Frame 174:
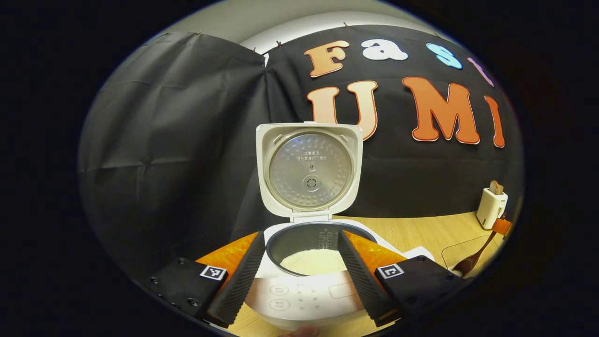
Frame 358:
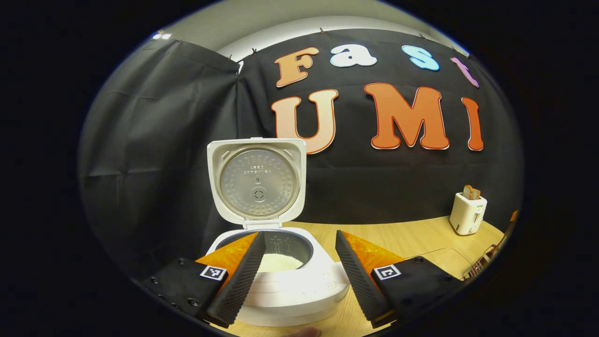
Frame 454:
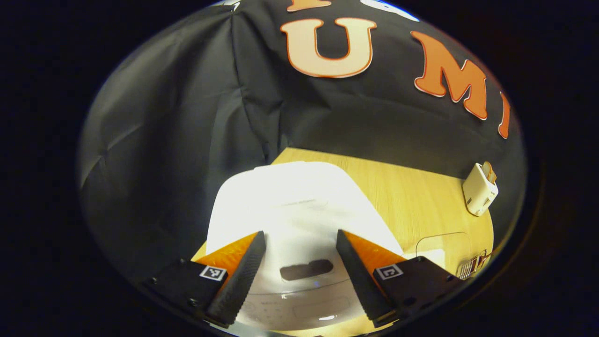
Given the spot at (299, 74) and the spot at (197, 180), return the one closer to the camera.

spot at (299, 74)

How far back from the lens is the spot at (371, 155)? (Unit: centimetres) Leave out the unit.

58.9

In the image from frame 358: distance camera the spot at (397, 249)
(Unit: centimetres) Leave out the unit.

37.8

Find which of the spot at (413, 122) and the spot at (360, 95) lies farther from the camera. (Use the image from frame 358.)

spot at (360, 95)

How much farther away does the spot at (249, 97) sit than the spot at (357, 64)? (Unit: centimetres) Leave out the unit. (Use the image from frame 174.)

29.6

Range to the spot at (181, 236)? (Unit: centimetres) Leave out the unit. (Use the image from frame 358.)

50.5

